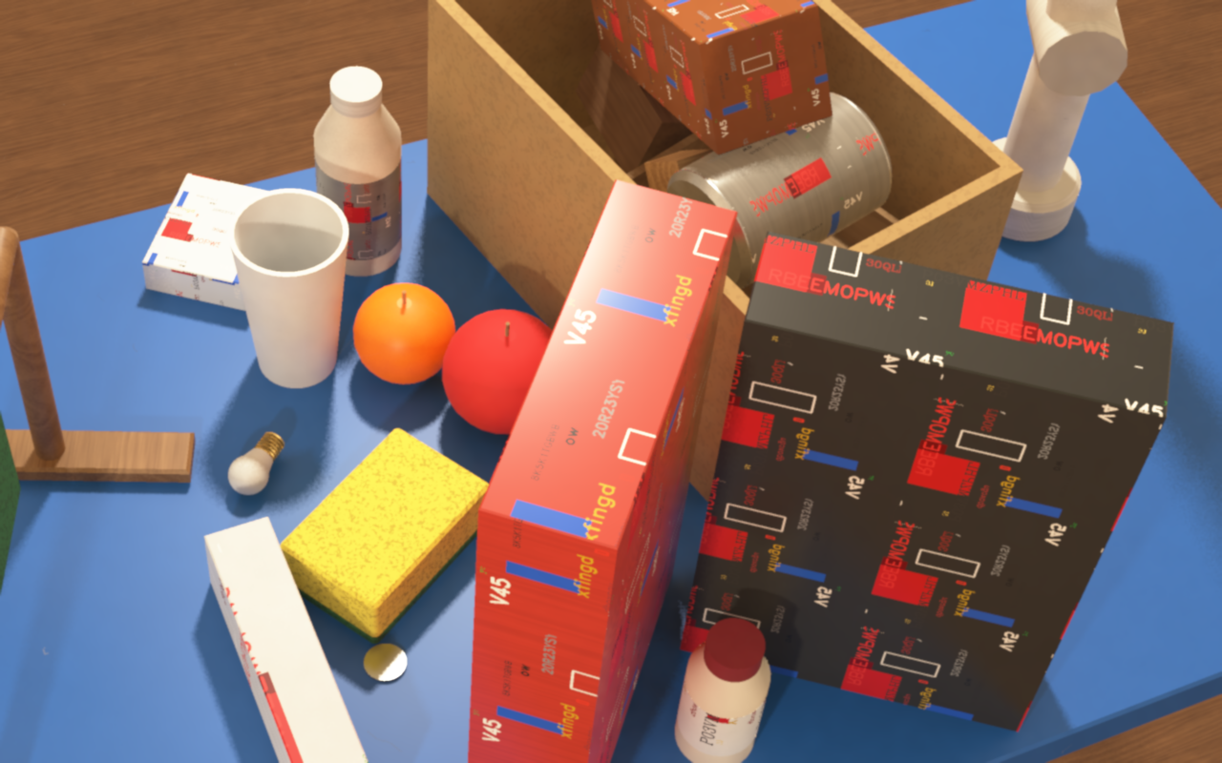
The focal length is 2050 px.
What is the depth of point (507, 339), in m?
1.18
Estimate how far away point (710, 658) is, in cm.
102.6
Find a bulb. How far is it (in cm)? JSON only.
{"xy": [255, 465], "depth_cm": 116.3}
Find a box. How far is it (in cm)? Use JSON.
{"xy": [596, 484], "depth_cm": 82.8}
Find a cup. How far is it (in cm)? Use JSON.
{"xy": [292, 299], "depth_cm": 115.2}
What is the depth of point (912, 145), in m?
1.21
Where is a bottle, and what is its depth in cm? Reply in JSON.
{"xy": [362, 169], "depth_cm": 121.2}
